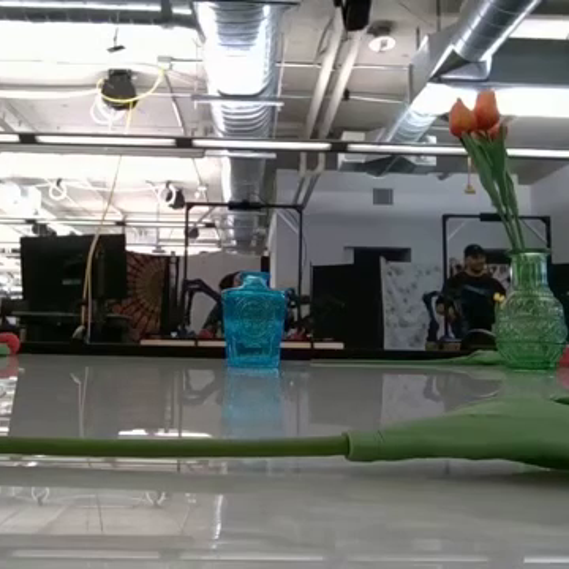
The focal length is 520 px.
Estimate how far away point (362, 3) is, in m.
0.402
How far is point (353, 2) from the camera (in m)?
0.401
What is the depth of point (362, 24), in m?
0.420
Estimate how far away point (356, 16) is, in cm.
41.3
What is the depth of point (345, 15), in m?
0.411
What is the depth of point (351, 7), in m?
0.404
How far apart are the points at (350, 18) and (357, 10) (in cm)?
0.9
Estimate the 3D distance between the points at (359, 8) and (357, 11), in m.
0.003
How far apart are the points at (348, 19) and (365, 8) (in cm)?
1.6
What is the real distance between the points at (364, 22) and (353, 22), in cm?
0.9
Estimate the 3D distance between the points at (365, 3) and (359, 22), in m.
0.017
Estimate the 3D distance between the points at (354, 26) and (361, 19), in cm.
0.7
